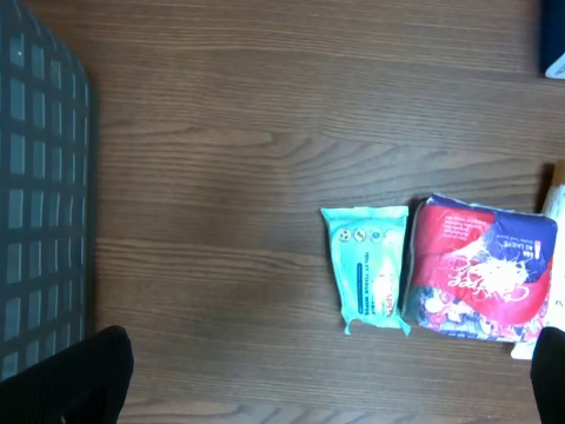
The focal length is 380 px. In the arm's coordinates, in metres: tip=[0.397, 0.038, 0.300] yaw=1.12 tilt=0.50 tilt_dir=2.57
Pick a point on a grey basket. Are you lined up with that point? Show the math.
Grey basket: at (21, 98)
Where the gripper would land: (304, 256)
Gap right in the image ≈ -0.193 m
Gap up in the image ≈ 0.116 m
Image right, in the arm's axes = (cos(yaw), sin(yaw)) = (cos(1.12), sin(1.12)) = (0.436, 0.900)
Image up, in the arm's axes = (-sin(yaw), cos(yaw)) = (-0.900, 0.436)
Move = gap right · image right + gap up · image up = -0.193 · (0.436, 0.900) + 0.116 · (-0.900, 0.436) = (-0.189, -0.123) m
Target = tip + move = (0.397, 0.038) + (-0.189, -0.123) = (0.208, -0.085) m
Distance to move = √((-0.189)² + (-0.123)²) = 0.225 m
Lined up (within 0.02 m)? 0.225 ≥ 0.02, so no
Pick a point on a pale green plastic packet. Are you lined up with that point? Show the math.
Pale green plastic packet: at (366, 229)
Where the gripper would land: (304, 256)
Gap right in the image ≈ 0.061 m
Gap up in the image ≈ 0.028 m
Image right, in the arm's axes = (cos(yaw), sin(yaw)) = (cos(1.12), sin(1.12)) = (0.436, 0.900)
Image up, in the arm's axes = (-sin(yaw), cos(yaw)) = (-0.900, 0.436)
Move = gap right · image right + gap up · image up = 0.061 · (0.436, 0.900) + 0.028 · (-0.900, 0.436) = (0.001, 0.067) m
Target = tip + move = (0.397, 0.038) + (0.001, 0.067) = (0.398, 0.105) m
Distance to move = √(0.001² + 0.067²) = 0.067 m
Lined up (within 0.02 m)? 0.067 ≥ 0.02, so no
